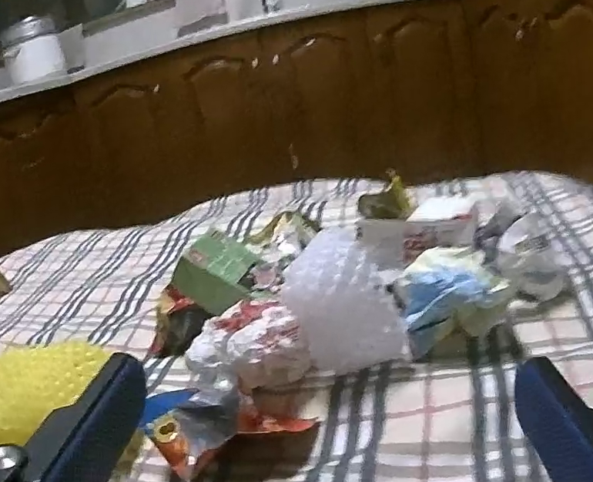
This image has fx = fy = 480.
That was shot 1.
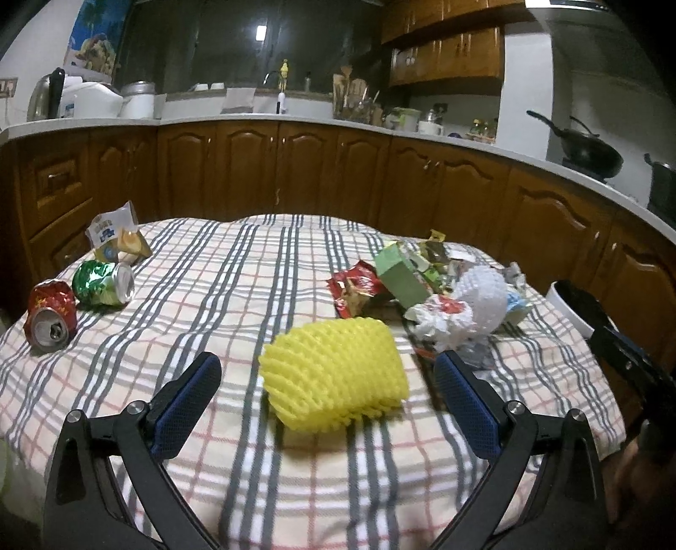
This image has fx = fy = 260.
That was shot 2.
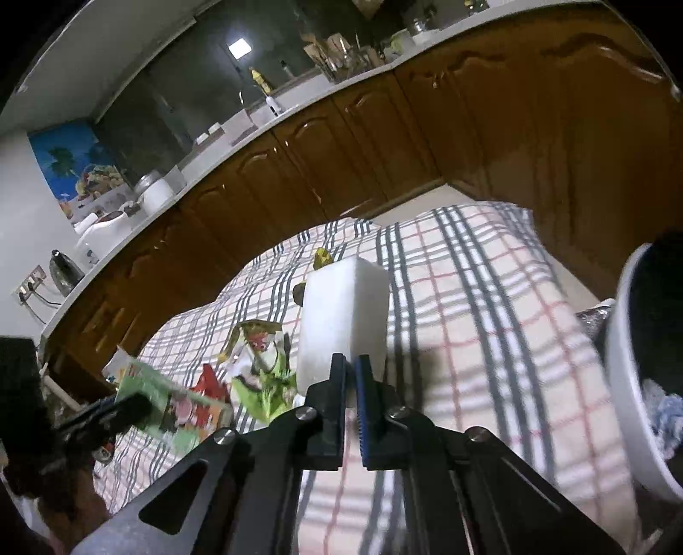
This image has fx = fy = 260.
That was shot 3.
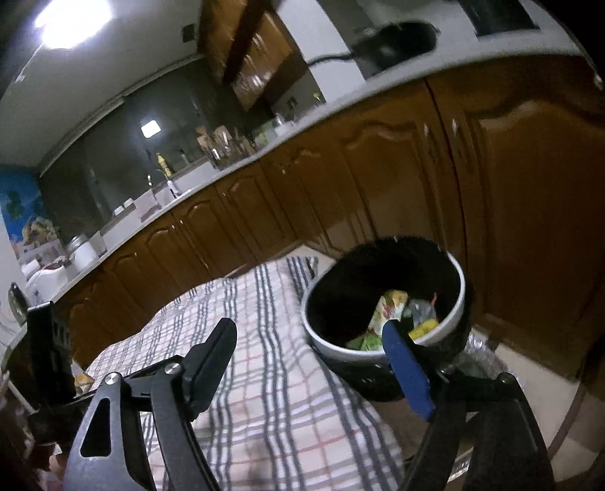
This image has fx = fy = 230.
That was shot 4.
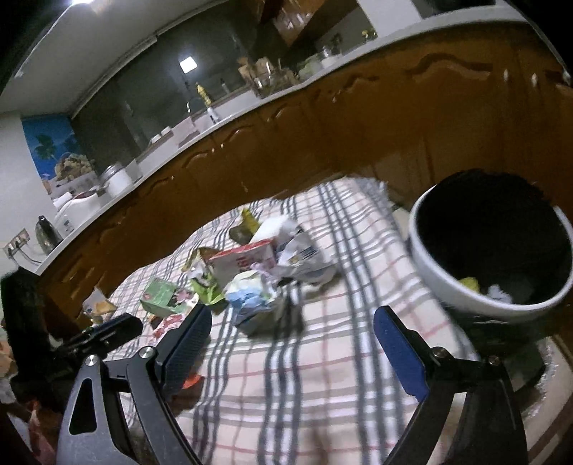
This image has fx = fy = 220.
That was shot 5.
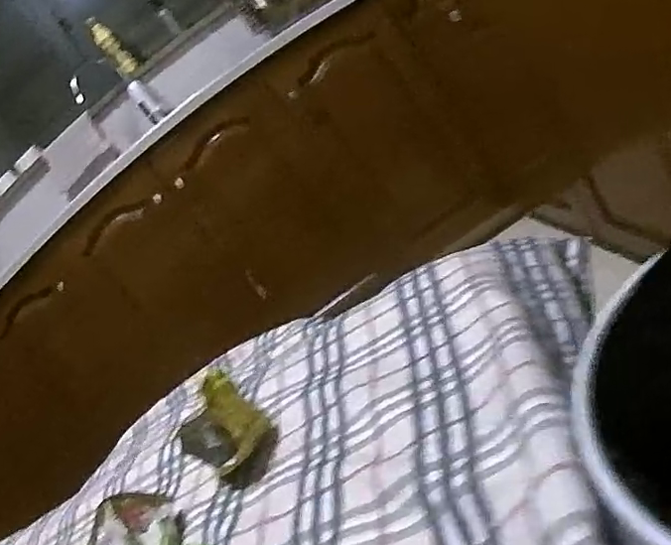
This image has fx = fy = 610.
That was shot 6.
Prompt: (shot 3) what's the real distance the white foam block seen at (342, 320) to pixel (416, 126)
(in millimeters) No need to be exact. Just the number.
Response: 1418

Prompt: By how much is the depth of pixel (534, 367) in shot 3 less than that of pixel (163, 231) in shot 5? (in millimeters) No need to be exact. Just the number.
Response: 1374

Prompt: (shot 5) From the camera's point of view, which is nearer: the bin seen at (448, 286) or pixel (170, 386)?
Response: pixel (170, 386)

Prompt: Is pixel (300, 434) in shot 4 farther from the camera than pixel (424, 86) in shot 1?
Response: No

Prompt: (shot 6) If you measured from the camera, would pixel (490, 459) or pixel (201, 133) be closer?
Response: pixel (490, 459)

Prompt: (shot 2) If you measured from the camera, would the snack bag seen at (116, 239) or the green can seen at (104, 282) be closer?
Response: green can

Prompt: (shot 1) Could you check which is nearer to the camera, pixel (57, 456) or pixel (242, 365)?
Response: pixel (57, 456)

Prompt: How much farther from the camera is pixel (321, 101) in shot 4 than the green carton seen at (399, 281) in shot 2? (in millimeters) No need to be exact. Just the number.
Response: 1019

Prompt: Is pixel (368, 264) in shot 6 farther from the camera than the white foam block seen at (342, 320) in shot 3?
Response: Yes

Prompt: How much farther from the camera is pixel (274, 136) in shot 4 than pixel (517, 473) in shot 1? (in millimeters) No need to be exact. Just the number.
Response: 1398

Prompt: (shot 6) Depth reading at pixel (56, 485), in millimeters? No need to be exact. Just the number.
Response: 1425

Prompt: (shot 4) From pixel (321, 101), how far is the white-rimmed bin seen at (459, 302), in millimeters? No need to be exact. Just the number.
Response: 1558

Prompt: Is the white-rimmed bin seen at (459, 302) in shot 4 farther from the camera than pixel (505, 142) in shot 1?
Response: No

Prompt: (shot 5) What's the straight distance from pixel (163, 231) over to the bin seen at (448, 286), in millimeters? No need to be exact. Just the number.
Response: 1762

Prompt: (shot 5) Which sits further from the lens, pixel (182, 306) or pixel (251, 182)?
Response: pixel (251, 182)

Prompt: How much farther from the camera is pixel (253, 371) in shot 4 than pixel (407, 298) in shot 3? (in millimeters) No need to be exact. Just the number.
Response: 38

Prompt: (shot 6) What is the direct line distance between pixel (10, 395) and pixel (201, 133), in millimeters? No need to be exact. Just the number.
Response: 877

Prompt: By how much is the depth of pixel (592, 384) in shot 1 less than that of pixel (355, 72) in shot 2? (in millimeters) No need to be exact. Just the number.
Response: 1496

